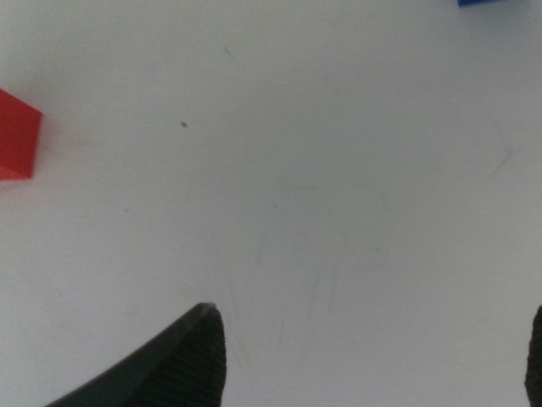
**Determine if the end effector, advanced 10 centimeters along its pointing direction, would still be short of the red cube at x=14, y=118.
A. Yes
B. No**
A

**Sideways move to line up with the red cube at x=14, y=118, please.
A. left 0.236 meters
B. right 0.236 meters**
A

